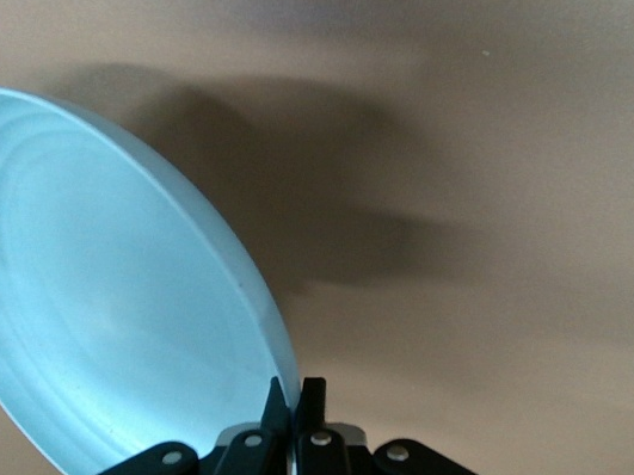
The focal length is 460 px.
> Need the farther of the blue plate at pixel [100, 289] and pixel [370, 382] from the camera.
pixel [370, 382]
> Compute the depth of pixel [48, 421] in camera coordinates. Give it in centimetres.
22.0 cm
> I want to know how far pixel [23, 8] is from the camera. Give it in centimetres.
20.2 cm
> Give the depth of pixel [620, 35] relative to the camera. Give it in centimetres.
13.8 cm
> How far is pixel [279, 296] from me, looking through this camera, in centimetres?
24.1 cm
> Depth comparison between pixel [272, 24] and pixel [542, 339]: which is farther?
pixel [542, 339]
